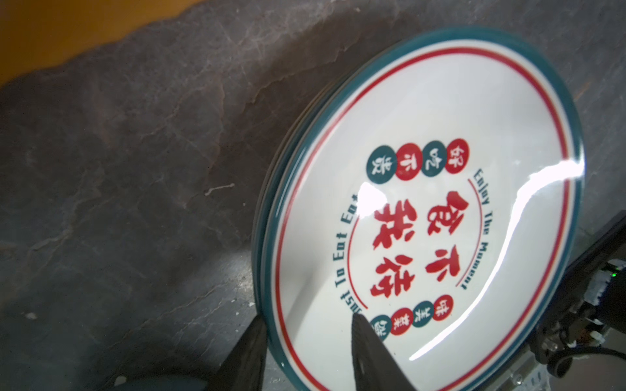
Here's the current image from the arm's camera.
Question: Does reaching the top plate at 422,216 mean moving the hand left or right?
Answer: right

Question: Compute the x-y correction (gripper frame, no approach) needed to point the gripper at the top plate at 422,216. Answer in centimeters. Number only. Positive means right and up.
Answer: 6.8, 2.1

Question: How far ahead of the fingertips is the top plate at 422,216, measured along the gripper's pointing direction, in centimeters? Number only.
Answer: 4.9

